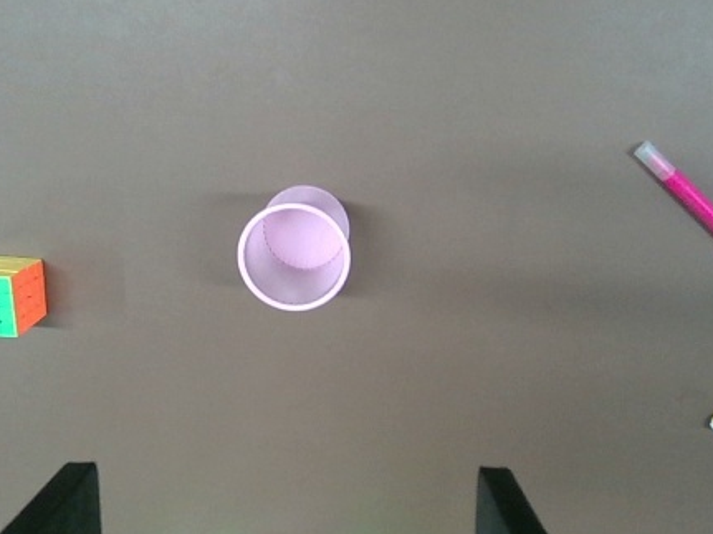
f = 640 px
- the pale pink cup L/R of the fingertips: left
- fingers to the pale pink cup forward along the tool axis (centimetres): 36
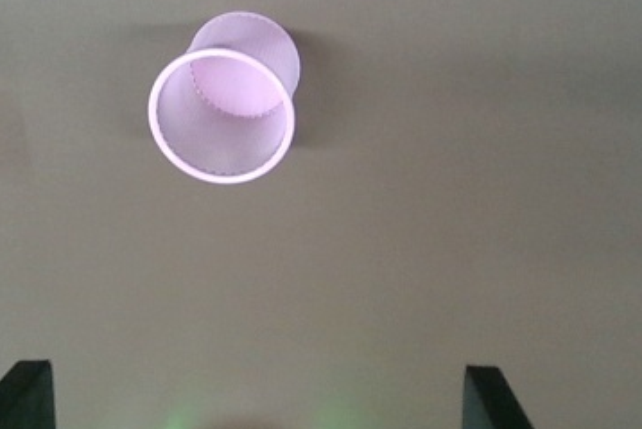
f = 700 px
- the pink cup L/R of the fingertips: left
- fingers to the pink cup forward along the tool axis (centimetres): 36
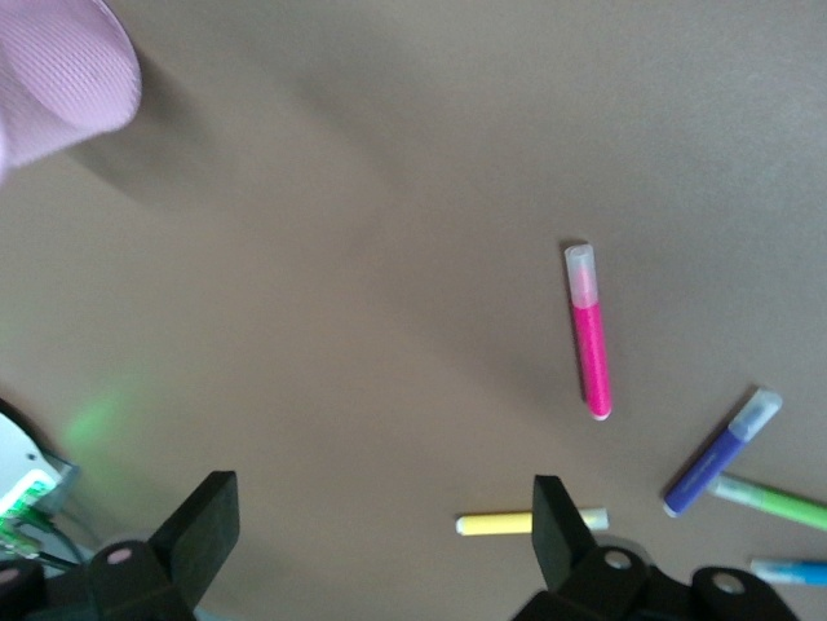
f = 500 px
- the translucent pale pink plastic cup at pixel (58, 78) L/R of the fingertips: left
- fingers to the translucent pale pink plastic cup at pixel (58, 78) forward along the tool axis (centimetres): 8
